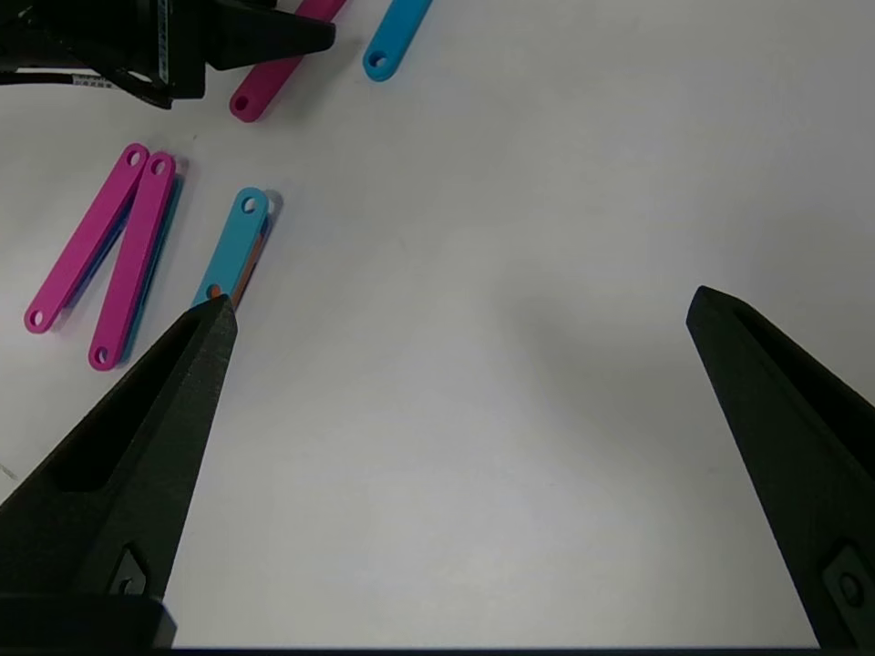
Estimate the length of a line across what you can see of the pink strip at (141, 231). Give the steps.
Physical size: about 13.0 cm
Edges: (101, 370), (165, 153)
Apparent size = sqrt((165 - 101)^2 + (370 - 153)^2) = 226 px
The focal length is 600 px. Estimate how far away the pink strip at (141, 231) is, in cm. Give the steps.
Depth = focal length * physical size / apparent size = 600 * 13.0 / 226 = 34.5 cm
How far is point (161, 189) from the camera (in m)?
0.336
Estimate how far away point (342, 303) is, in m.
0.304
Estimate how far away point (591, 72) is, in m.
0.284
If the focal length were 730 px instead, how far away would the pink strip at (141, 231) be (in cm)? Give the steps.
Depth = focal length * physical size / apparent size = 730 * 13.0 / 226 = 42.0 cm
